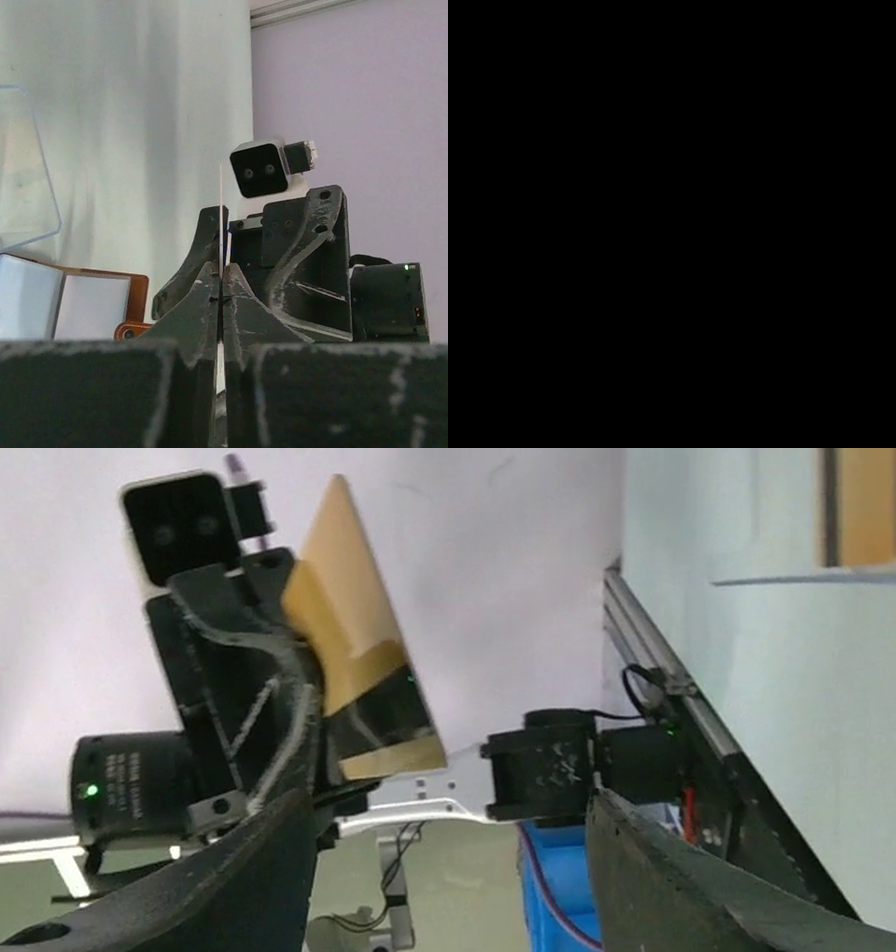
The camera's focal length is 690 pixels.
What is the Euclidean distance from the gripper fingertips to the card at <351, 636>? [mm] approx 41 millimeters
